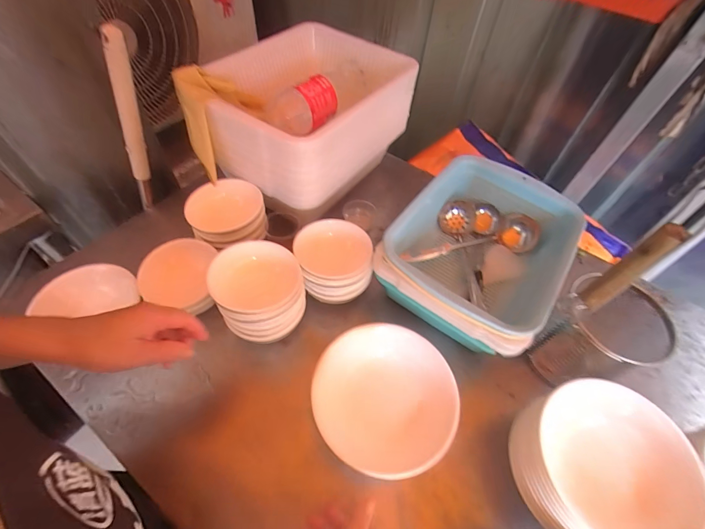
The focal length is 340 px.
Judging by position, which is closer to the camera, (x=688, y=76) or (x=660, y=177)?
(x=688, y=76)

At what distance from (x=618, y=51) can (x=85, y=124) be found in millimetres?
1314

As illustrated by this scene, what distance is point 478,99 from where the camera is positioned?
1.315 m

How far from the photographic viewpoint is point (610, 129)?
3.374 ft

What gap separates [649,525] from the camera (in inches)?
13.99

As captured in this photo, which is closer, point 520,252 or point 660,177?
point 520,252

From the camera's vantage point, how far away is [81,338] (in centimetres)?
32.5

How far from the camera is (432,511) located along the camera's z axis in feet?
1.423

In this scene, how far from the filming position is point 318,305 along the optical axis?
1.964 ft

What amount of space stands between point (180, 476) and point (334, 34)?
83.1 cm

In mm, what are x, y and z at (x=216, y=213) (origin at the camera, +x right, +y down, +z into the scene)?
(-227, -86, 567)

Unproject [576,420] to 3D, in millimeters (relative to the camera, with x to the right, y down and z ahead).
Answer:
(268, 187, 406)

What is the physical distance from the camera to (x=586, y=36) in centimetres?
97.3

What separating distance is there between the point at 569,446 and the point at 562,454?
0.040ft

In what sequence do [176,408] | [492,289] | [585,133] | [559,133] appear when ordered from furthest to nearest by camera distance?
[559,133], [585,133], [492,289], [176,408]

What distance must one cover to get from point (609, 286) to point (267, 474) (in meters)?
0.487

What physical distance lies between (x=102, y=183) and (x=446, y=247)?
0.673 meters

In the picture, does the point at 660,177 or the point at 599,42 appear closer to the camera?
the point at 599,42

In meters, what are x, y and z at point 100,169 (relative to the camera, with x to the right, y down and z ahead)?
(-0.468, -0.177, 0.630)

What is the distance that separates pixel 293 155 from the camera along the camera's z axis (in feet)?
1.637

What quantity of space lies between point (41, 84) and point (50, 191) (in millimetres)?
258

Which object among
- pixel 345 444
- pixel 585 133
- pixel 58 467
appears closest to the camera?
pixel 58 467

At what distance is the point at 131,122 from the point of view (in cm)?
59.4
